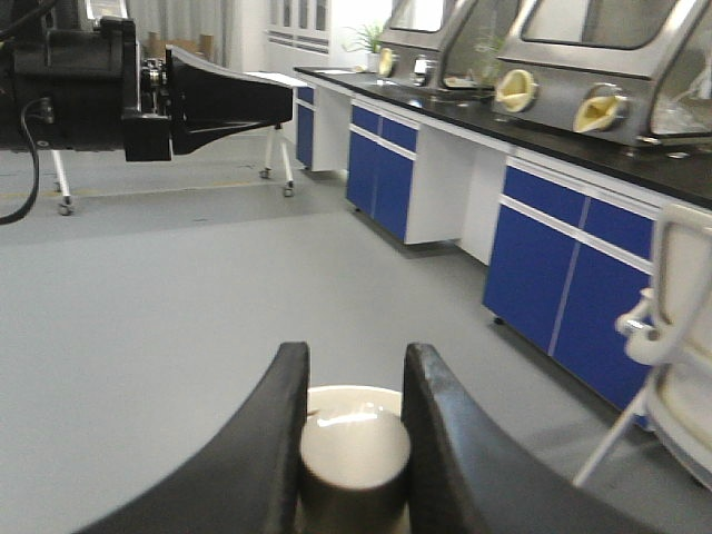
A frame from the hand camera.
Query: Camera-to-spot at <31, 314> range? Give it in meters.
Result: 2.06
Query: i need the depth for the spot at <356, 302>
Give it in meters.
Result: 2.30
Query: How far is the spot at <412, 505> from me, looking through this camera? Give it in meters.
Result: 0.10
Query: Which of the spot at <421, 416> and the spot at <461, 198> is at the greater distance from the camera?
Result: spot at <461, 198>
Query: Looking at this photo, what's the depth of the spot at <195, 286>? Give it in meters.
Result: 2.34
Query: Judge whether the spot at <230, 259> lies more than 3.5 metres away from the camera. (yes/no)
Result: No
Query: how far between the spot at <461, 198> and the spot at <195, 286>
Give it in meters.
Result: 1.34
